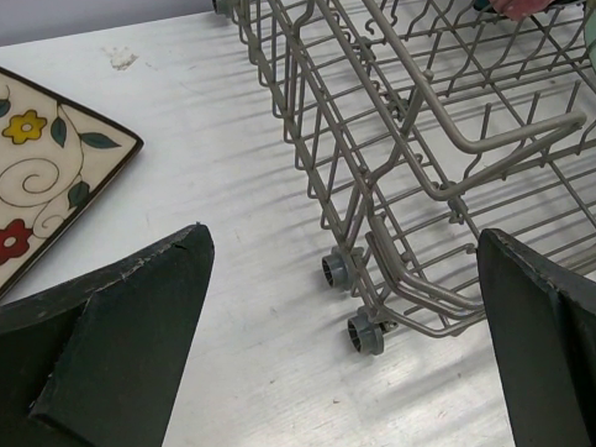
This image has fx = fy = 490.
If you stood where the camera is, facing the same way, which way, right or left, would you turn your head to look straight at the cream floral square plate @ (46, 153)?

left

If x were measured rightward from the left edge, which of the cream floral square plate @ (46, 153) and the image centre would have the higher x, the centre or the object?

the centre

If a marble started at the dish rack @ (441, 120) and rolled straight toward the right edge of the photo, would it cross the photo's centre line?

no

